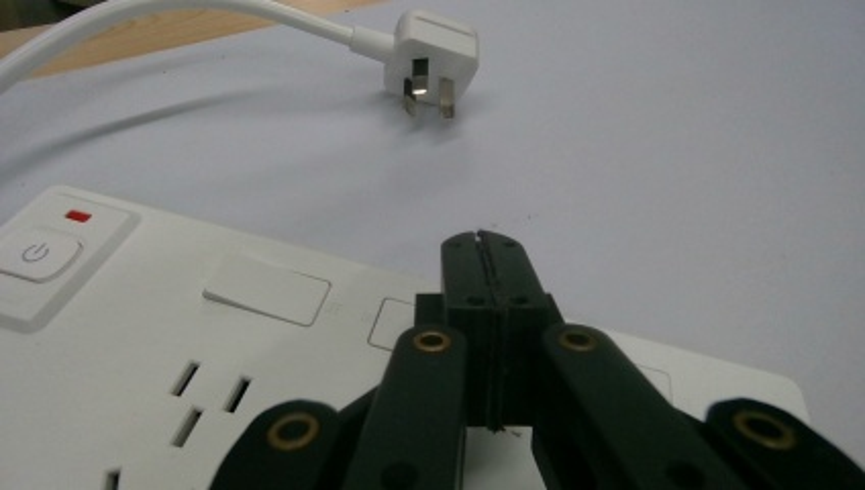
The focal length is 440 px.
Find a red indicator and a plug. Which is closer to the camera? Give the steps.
Red indicator: at (76, 215), depth ~ 12.1 cm
Plug: at (431, 66), depth ~ 18.4 cm
Depths: 12.1 < 18.4
Closer: red indicator
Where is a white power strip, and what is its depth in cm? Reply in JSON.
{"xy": [182, 321], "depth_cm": 10.6}
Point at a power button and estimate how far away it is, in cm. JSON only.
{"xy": [39, 250], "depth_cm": 11.2}
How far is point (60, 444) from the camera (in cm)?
8.8
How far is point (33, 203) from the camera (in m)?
0.124
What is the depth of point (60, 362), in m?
0.098
